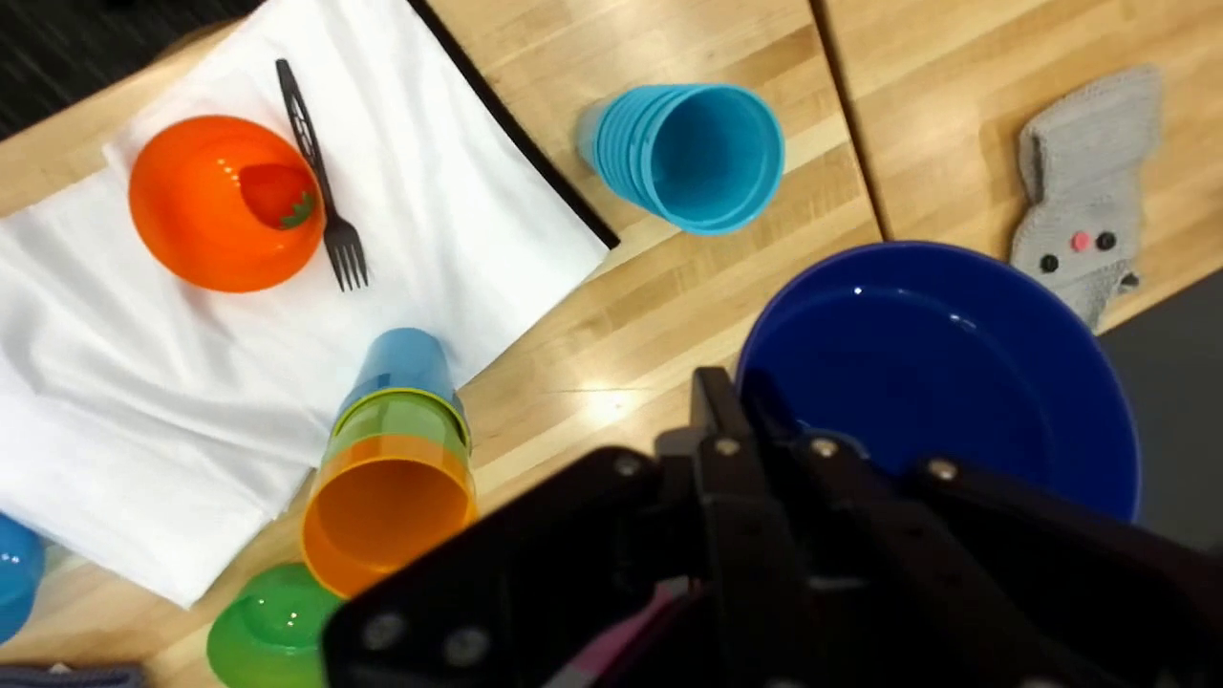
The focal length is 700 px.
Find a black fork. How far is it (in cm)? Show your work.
Location: (341, 240)
Edges: (281, 59), (357, 288)
Size in pixels = √((357 − 281)² + (288 − 59)²) = 241 px
Real size ≈ 16.7 cm
Depth = focal length × real size ÷ size in pixels = 700 × 16.7 ÷ 241 = 48.5 cm
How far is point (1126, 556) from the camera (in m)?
0.098
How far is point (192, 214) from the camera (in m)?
0.491
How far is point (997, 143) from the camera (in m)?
0.653
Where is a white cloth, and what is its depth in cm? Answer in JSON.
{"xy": [176, 383], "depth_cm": 53.2}
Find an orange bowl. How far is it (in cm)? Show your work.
Location: (223, 189)
Edges: (206, 117), (245, 290)
Size in pixels = √((245 − 206)² + (290 − 117)²) = 177 px
Real size ≈ 11.7 cm
Depth = focal length × real size ÷ size in pixels = 700 × 11.7 ÷ 177 = 46.3 cm
